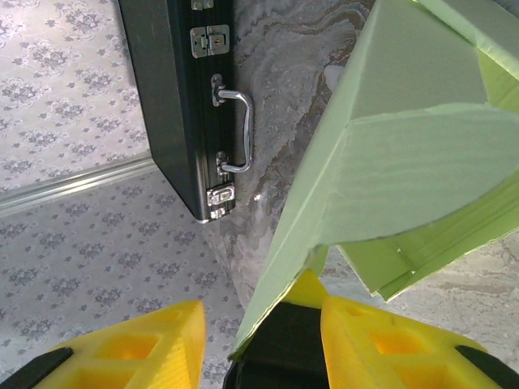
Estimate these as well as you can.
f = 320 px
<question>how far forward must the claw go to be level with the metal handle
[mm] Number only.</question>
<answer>278</answer>
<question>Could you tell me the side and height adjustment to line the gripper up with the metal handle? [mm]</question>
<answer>left by 42 and up by 26</answer>
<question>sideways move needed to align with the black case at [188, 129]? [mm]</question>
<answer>left by 81</answer>
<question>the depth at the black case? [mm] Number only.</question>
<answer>358</answer>
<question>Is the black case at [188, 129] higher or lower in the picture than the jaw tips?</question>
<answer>higher</answer>
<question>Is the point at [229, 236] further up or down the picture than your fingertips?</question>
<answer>up</answer>
